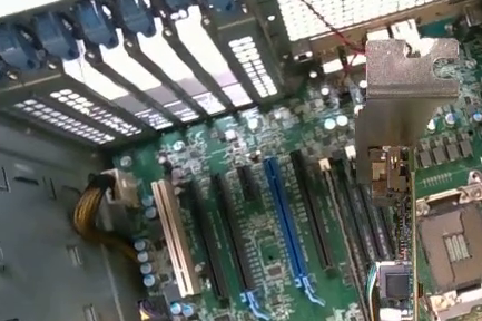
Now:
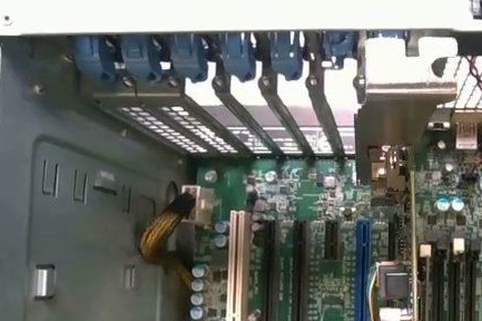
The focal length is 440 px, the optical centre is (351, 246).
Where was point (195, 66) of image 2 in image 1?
[64, 44]
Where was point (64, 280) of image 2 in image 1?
[12, 256]
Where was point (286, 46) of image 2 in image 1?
[133, 7]
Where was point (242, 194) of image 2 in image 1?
[158, 168]
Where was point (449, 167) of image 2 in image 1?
[325, 92]
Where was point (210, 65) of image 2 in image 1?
[79, 42]
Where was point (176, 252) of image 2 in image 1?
[114, 231]
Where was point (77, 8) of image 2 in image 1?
out of view
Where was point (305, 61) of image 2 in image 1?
[156, 17]
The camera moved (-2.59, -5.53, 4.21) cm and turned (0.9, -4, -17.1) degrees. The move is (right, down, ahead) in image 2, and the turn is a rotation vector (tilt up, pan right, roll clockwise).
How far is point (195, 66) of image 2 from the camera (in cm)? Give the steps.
Same point in image 1: (64, 44)
Lens distortion: small
Corrected for the turn = (64, 44) rotated by (-0.9, 4, 17.1) degrees = (174, -8)
Shift in y = -8 - 66 = -74 px
Pixels from centre = -8 - 246 = -254 px
Depth = (focal length * move down - pixels from centre * move ahead) / shift = (440 * (-5.53) - (-254) * 4.21) / (-74) = (-2433.2 - (-1069.34)) / (-74) = -1363.86 / (-74) = 18.4 cm
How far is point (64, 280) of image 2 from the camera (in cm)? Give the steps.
Same point in image 1: (12, 256)
Lens distortion: too large to triangulate
Depth: about 18.9 cm
